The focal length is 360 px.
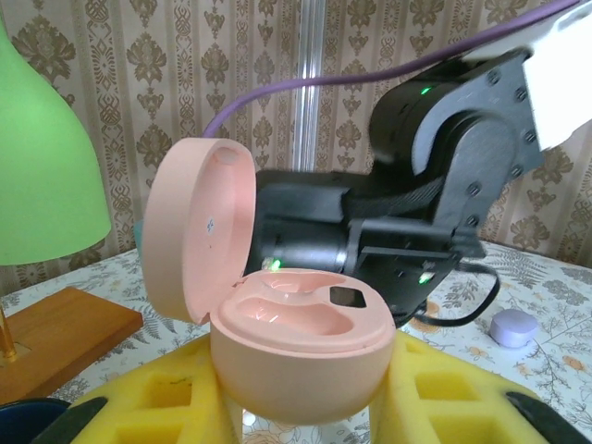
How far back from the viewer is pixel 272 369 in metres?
0.061

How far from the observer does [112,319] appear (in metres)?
0.395

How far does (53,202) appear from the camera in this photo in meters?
0.201

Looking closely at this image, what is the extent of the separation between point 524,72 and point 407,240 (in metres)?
0.096

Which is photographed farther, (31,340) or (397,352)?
(31,340)

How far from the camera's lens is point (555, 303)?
51.1 cm

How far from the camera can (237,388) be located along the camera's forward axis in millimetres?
65

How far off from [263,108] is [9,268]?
0.548m

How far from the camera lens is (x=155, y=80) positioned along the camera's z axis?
573mm

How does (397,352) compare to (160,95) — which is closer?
(397,352)

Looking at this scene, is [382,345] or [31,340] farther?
[31,340]

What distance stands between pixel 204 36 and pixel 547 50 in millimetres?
593

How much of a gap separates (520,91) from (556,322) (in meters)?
0.428

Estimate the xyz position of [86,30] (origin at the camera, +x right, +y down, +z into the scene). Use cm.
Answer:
(-28.2, -25.4, 47.3)

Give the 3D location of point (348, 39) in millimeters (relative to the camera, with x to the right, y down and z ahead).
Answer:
(112, -417, 814)

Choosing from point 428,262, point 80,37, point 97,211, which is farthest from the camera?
point 80,37

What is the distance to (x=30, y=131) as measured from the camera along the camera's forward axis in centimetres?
19.0

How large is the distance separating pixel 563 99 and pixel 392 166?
0.088 metres

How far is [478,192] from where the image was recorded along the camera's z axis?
171 millimetres

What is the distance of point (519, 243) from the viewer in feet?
2.391

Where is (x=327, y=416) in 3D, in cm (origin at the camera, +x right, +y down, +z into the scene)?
(0.5, 3.5, 6.5)

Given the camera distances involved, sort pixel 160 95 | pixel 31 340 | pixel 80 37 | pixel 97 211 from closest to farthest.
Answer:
pixel 97 211 < pixel 31 340 < pixel 80 37 < pixel 160 95

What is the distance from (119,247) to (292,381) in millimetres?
607
